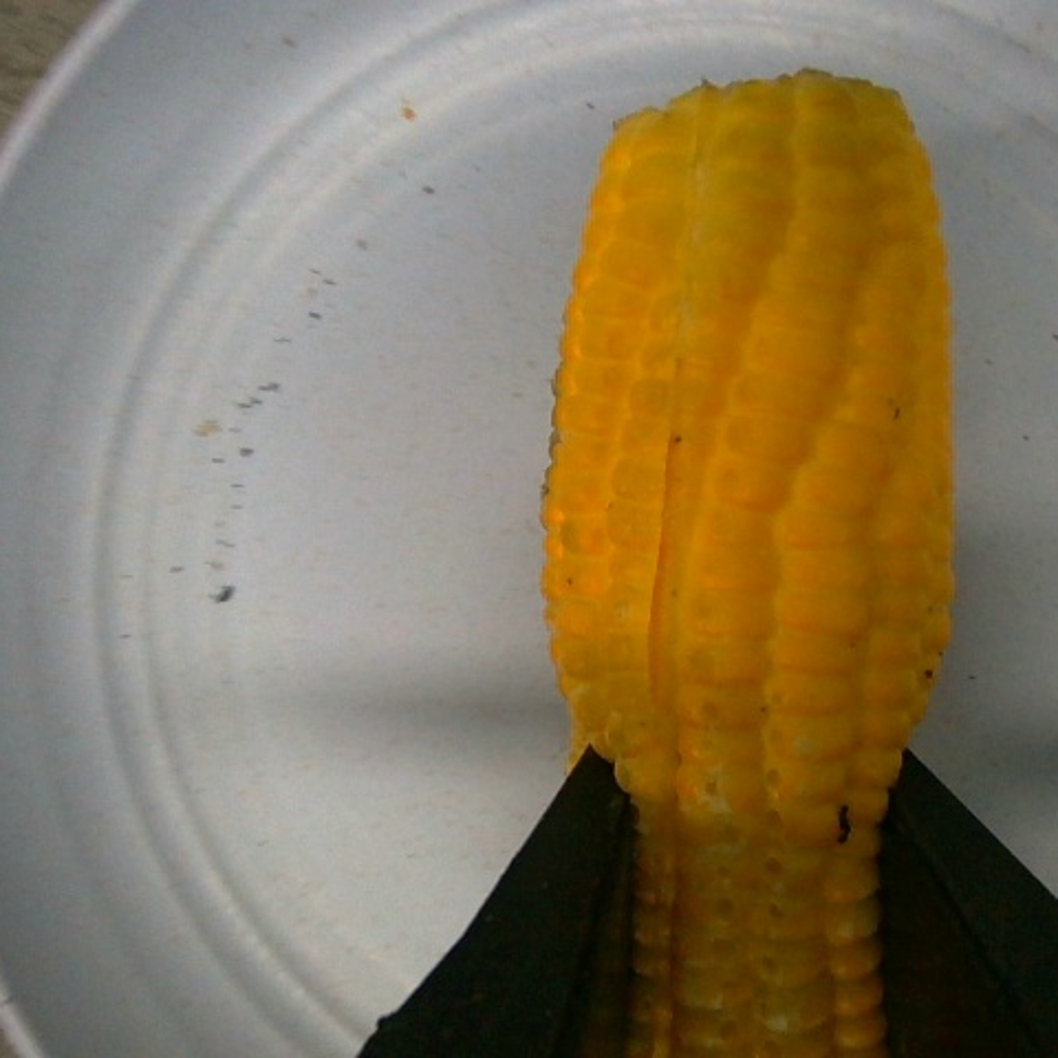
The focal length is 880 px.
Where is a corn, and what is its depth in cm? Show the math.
Location: (748, 505)
Endpoints: (545, 564), (948, 564)
Span in pixels = 948 - 545 = 403 px
Physical span ~ 3.9 cm
Depth = focal length * physical span / span in pixels = 880 * 3.9 / 403 = 8.5 cm
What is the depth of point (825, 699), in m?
0.078
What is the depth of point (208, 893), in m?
0.140
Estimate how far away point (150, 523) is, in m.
0.139
